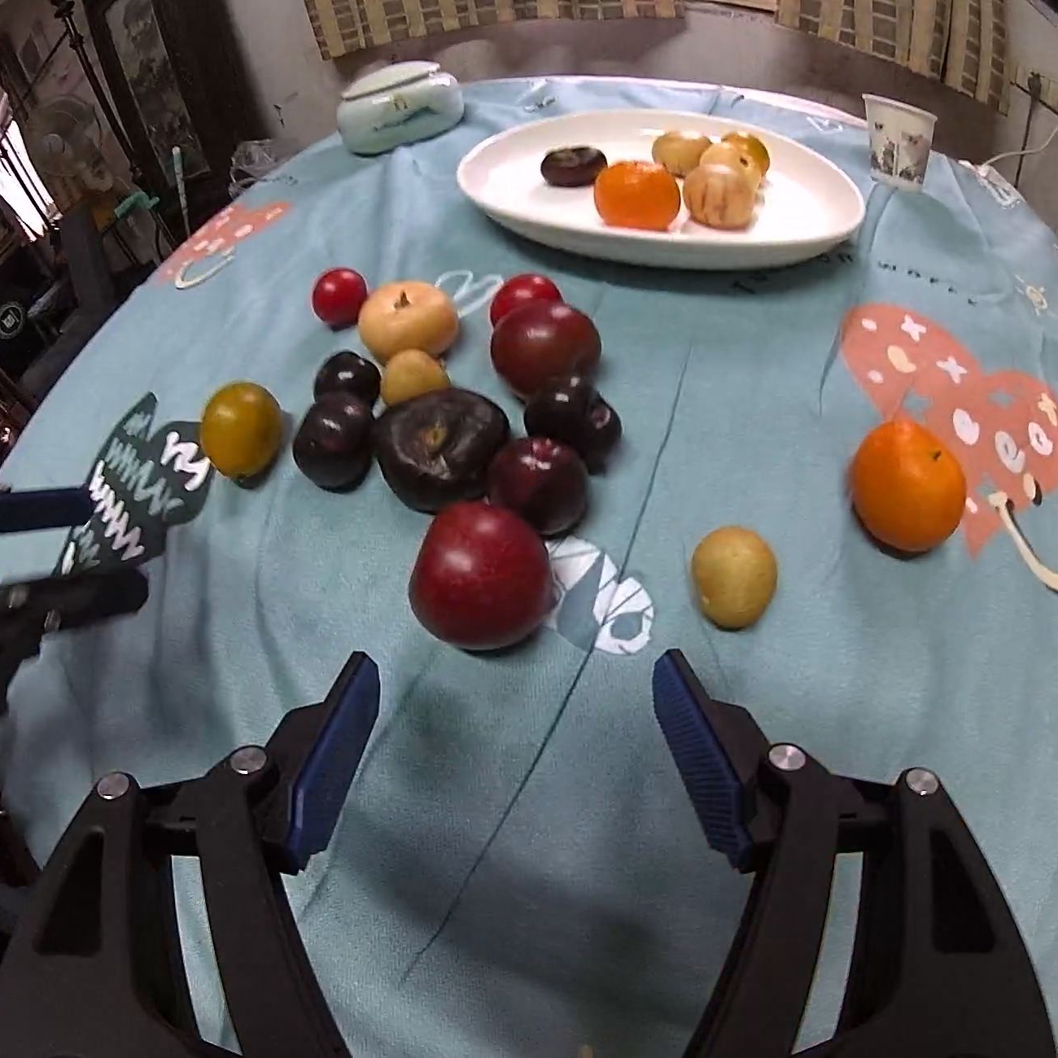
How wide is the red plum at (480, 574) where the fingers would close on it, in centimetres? I'd estimate 3.8 cm.
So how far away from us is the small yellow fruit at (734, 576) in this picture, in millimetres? 125 mm.
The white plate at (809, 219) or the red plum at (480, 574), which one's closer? Going with the red plum.
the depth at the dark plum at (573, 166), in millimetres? It's roughly 255 mm from the lens.
